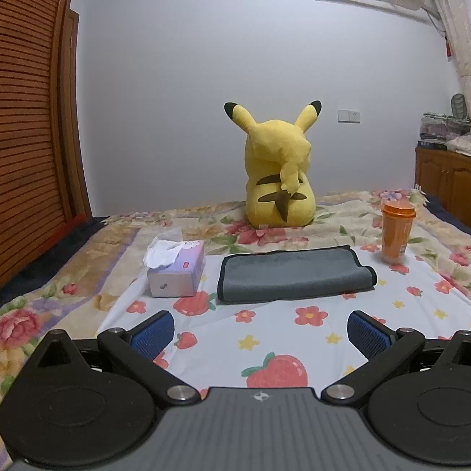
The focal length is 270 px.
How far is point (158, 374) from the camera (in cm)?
6.7
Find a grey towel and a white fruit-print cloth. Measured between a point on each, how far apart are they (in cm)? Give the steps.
Grey towel: pixel (292, 275), depth ≈ 52.5 cm
White fruit-print cloth: pixel (278, 344), depth ≈ 37.2 cm
Difference in the image plane ≈ 9.4 cm
Depth difference = 52.5 - 37.2 = 15.3 cm
Distance = √(difference in the image plane² + depth difference²) = √(9.4² + 15.3²) = 18.0 cm
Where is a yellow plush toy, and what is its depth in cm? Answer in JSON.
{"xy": [278, 170], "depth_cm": 81.6}
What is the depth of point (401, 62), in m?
1.491
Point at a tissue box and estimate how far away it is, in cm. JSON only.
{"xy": [176, 268], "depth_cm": 48.0}
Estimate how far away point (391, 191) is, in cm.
116.1
